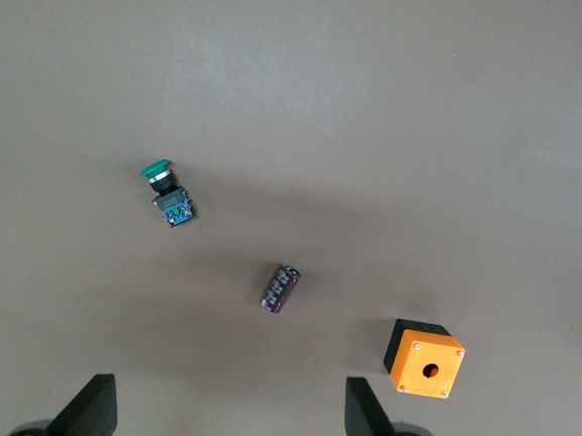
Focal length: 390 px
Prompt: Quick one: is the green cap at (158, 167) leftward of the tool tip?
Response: Yes.

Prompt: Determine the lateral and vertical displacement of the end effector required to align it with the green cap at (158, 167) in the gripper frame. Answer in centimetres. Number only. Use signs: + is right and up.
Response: -10.9, 11.6

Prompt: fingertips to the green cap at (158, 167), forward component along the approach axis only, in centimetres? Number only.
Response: 32.2

